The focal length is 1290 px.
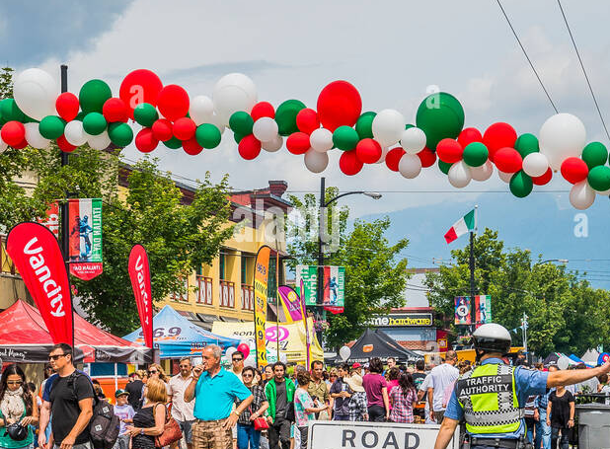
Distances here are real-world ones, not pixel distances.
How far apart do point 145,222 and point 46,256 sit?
24923 mm

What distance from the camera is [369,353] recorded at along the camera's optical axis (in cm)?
4939

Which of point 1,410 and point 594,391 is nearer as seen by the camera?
point 1,410

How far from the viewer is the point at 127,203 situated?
43.2 m

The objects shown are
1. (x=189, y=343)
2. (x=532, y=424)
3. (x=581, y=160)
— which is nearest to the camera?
(x=581, y=160)

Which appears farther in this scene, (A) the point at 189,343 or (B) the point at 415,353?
(B) the point at 415,353

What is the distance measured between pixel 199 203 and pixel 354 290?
19.0 meters

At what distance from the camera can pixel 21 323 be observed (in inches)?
1048

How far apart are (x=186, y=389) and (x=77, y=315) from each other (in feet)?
66.1

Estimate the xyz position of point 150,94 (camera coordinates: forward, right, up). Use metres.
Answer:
(11.55, -1.38, 1.17)

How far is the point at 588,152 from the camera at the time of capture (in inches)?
438

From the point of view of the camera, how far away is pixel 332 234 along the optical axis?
62676 millimetres

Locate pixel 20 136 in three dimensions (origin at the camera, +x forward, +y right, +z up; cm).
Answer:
(1174, -260, 80)

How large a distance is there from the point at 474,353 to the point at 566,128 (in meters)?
2.23

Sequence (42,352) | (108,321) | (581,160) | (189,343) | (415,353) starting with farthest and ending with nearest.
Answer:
1. (415,353)
2. (108,321)
3. (189,343)
4. (42,352)
5. (581,160)

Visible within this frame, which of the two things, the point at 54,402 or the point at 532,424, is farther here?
the point at 532,424

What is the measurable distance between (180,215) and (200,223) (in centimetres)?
133

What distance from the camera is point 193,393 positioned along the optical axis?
53.7ft

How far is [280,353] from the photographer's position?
32739 millimetres

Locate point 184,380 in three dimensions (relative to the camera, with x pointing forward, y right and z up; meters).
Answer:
(17.13, -1.62, -2.09)

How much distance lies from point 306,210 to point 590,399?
35958 mm

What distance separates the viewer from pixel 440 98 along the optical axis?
1126cm

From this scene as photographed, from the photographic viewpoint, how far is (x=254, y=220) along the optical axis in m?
72.5
